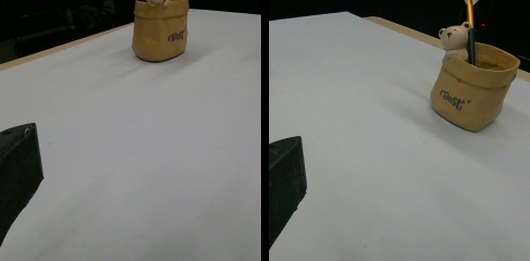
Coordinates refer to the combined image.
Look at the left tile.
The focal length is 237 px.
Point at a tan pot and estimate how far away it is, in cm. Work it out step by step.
Pixel: (161, 33)
Opposite edges: (134, 30), (187, 30)
Span in the image = 187 - 134 = 53 px
True span: about 7.7 cm
Depth = focal length * true span / span in the image = 237 * 7.7 / 53 = 34.4 cm
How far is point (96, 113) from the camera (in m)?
0.25
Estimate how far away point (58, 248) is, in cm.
13.5
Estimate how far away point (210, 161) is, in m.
0.18
